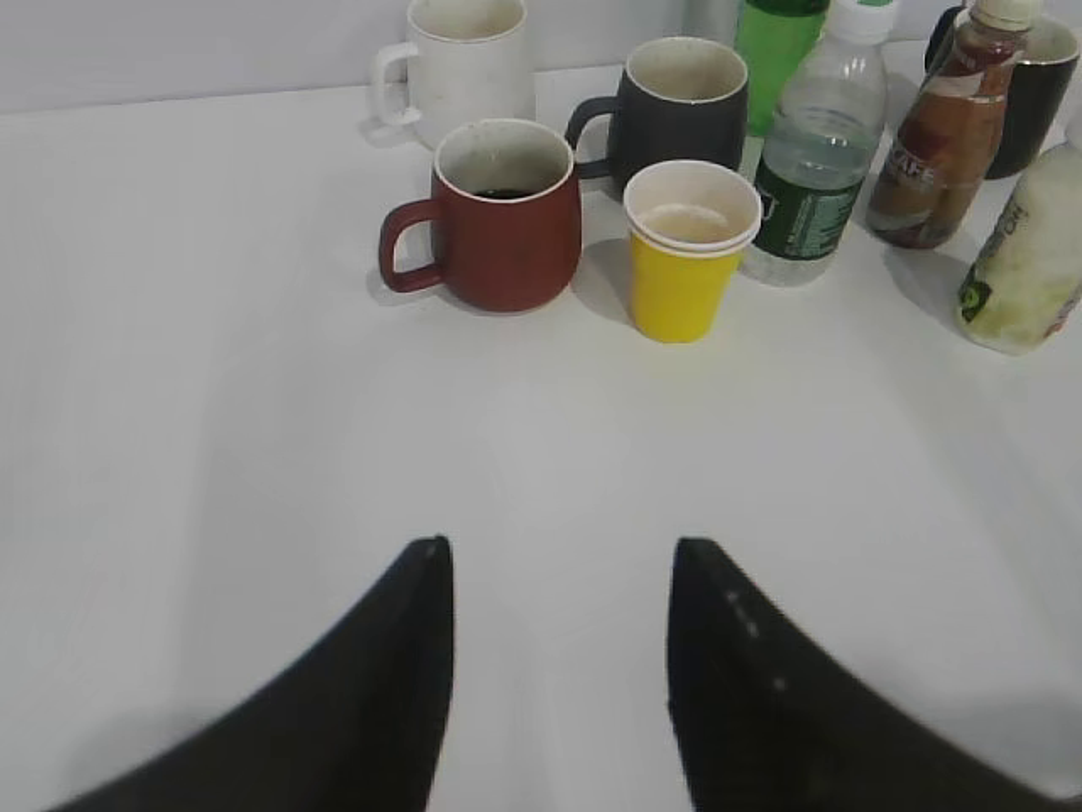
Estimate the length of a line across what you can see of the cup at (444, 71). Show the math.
True size ≈ 10.7 cm
Edge pixels: (372, 77), (530, 65)
Size in pixels = √((530 − 372)² + (77 − 65)²) = 158 px
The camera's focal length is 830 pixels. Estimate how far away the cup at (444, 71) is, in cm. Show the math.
Depth = focal length × true size ÷ size in pixels = 830 × 10.7 ÷ 158 = 56.2 cm
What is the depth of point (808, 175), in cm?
44.8
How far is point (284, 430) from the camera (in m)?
0.43
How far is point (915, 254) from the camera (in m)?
0.53
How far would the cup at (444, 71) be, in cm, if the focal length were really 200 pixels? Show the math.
Depth = focal length × true size ÷ size in pixels = 200 × 10.7 ÷ 158 = 13.5 cm
